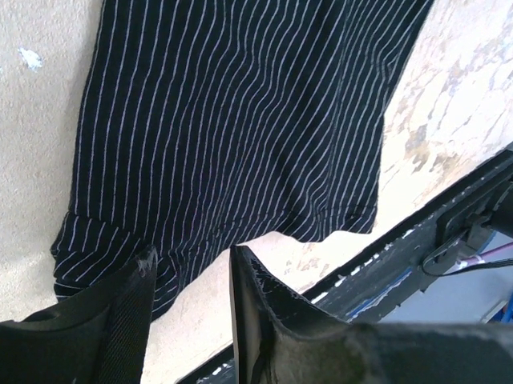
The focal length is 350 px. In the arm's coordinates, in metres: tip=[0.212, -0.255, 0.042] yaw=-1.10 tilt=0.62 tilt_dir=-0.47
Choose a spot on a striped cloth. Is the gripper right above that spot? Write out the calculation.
Striped cloth: at (240, 87)
Where the gripper would land: (180, 230)
Error right in the image ~ 0.035 m
Error up in the image ~ 0.062 m
Image right, in the arm's axes = (cos(yaw), sin(yaw)) = (cos(-1.10), sin(-1.10)) = (0.454, -0.891)
Image up, in the arm's axes = (-sin(yaw), cos(yaw)) = (0.891, 0.454)
Move = error right * image right + error up * image up = 0.035 * (0.454, -0.891) + 0.062 * (0.891, 0.454) = (0.071, -0.003) m
New position = tip + move = (0.212, -0.255) + (0.071, -0.003) = (0.283, -0.258) m
Distance to move = sqrt(0.071**2 + (-0.003)**2) = 0.071 m
Lined up (within 0.02 m)? 0.071 >= 0.02, so no
